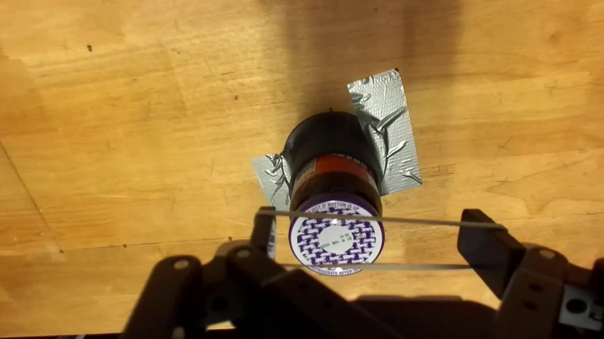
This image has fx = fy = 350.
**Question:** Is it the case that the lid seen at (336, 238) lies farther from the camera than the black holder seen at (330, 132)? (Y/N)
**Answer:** N

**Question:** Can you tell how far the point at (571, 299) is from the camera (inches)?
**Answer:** 4.4

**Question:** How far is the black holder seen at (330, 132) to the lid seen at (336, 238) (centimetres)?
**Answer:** 11.3

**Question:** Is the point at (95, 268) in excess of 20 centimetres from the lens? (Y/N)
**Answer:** Y

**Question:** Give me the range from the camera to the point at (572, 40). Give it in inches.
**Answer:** 11.8

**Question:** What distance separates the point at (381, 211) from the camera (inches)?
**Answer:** 9.9

